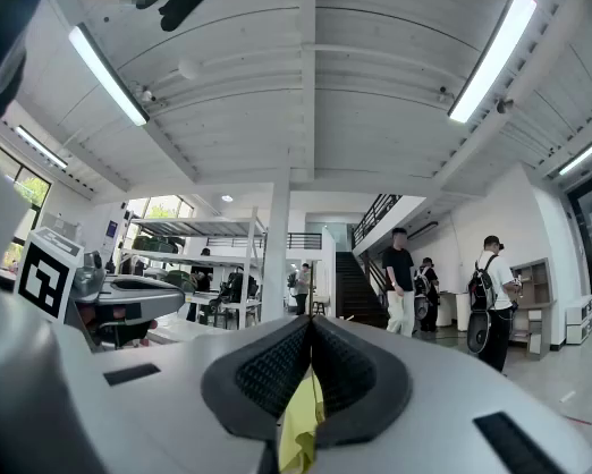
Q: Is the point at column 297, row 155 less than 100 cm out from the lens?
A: No
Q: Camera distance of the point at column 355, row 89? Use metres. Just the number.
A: 1.206
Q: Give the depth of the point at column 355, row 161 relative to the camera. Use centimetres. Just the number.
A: 214.6
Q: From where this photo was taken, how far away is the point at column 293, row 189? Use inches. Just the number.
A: 99.3
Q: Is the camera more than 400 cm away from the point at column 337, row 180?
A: No
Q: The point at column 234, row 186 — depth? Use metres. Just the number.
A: 2.508
